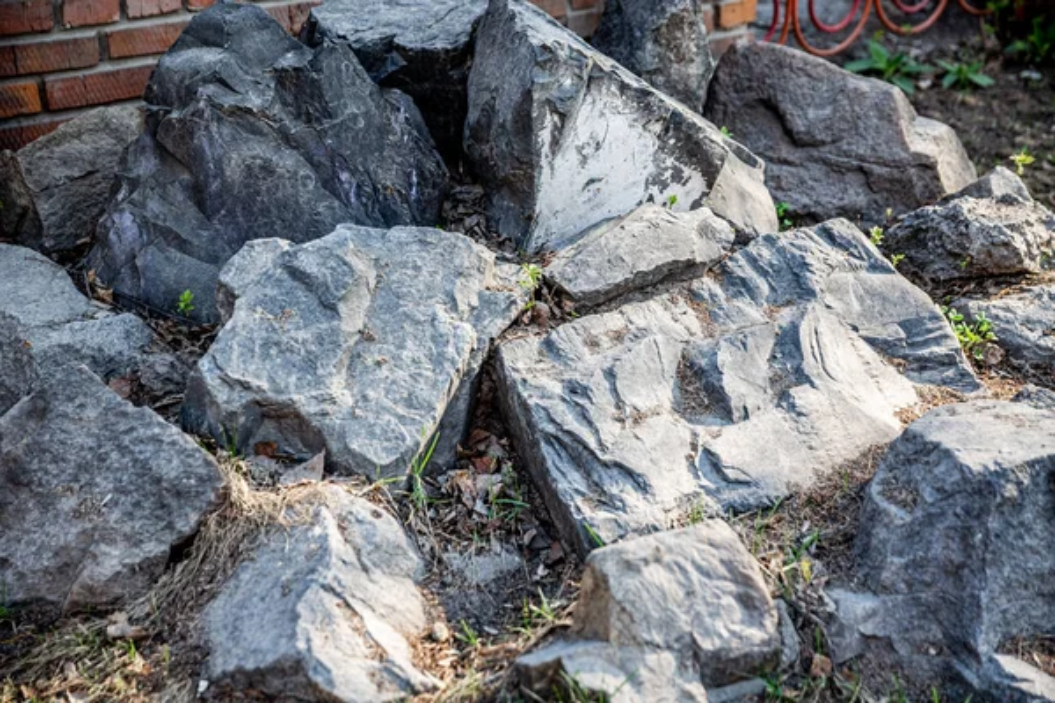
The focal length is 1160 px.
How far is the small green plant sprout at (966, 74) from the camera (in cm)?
585.2
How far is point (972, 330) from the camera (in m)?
3.51
